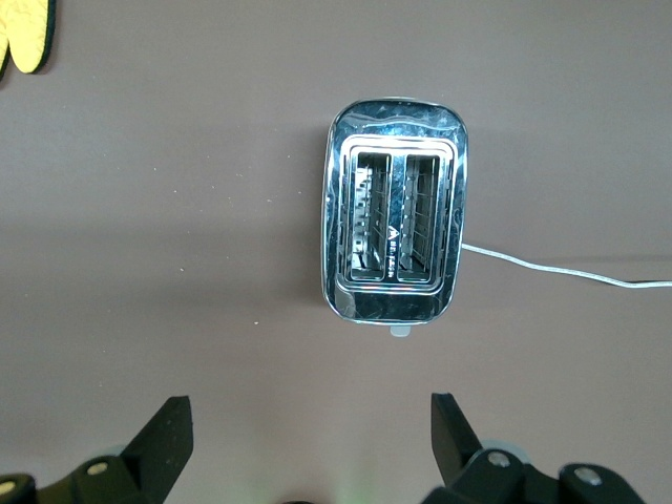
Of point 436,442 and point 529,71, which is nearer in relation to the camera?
point 436,442

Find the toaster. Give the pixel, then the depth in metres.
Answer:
(337, 242), 0.442 metres

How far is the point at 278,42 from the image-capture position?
0.569m

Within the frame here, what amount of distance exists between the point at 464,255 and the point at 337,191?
283 mm

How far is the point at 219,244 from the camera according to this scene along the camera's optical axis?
2.032ft

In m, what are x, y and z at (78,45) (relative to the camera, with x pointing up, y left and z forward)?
(0.294, 0.368, 0.568)

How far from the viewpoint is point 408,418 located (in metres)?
0.674

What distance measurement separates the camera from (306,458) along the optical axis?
0.686 metres

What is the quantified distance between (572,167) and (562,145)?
0.122 ft

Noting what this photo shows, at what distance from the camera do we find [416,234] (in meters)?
0.508

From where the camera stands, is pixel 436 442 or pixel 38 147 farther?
pixel 38 147

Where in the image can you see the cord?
(567,272)

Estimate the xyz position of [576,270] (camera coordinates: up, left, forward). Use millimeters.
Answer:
(-26, -372, 630)

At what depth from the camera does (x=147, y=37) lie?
567 millimetres

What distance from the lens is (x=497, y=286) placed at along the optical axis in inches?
24.97

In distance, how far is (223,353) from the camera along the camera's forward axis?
0.650 meters

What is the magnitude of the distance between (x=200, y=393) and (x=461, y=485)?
64.5cm

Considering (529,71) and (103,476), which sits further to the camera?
(529,71)

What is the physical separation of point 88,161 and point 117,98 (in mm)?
102
